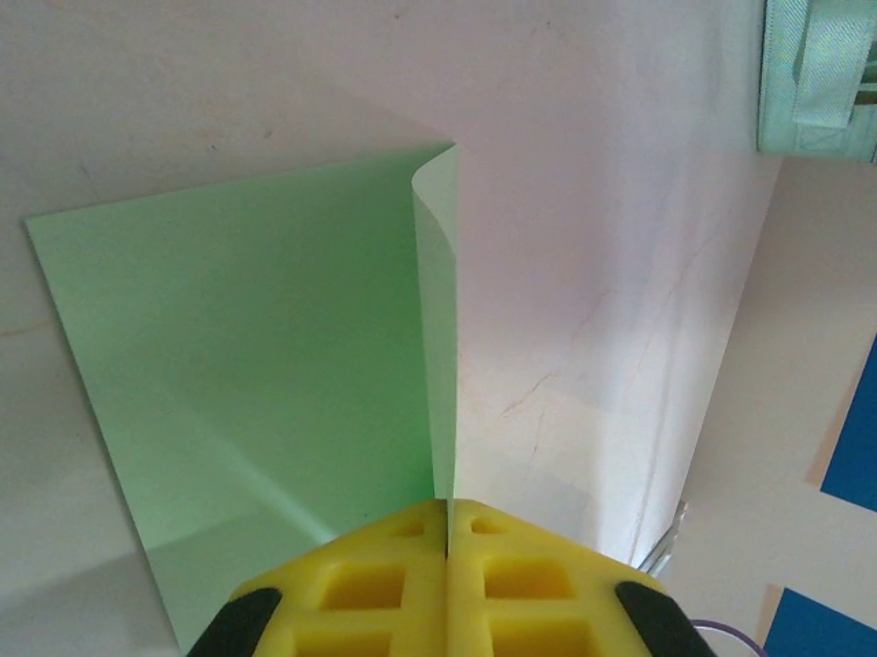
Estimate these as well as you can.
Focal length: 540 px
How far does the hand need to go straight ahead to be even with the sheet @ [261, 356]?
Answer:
2.9 cm
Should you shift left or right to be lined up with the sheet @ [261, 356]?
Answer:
Left
